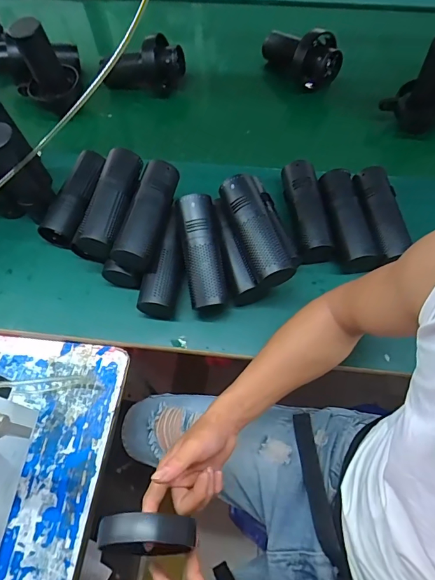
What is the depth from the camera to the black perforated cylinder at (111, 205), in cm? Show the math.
Opposite edges: (129, 151), (86, 258)
Real size parallel to the image plane ~ 16.9 cm
Size in pixels = sqrt((129 - 86)**2 + (258 - 151)**2) = 115 px
Focal length ~ 410 px
Distance from the camera = focal length * real size / size in pixels = 410 * 16.9 / 115 = 60.3 cm
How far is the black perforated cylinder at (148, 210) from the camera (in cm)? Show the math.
Opposite edges: (167, 162), (125, 270)
Real size parallel to the image plane ~ 16.8 cm
Size in pixels = sqrt((167 - 125)**2 + (270 - 162)**2) = 116 px
Distance from the camera = focal length * real size / size in pixels = 410 * 16.8 / 116 = 59.4 cm
